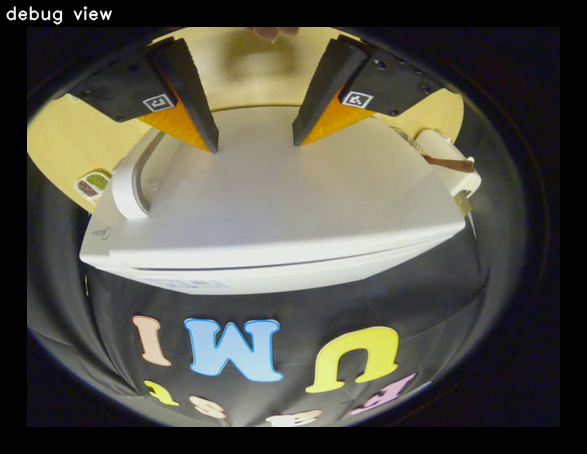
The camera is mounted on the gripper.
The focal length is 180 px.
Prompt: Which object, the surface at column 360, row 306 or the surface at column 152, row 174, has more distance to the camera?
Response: The surface at column 360, row 306.

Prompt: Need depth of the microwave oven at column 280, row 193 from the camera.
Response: 124 mm.

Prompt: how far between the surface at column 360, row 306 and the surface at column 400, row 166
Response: 536 mm.

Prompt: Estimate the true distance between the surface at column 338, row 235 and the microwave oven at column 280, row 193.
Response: 52 mm.

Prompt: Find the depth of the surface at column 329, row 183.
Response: 134 mm.

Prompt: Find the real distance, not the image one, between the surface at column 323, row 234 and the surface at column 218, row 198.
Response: 78 mm.

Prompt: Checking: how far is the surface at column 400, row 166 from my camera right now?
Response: 166 mm.

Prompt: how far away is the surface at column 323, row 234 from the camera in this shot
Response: 112 mm.

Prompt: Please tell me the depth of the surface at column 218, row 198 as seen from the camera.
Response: 117 mm.

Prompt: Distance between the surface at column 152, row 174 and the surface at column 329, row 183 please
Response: 163 mm.

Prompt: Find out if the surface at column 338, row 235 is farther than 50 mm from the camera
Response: Yep.

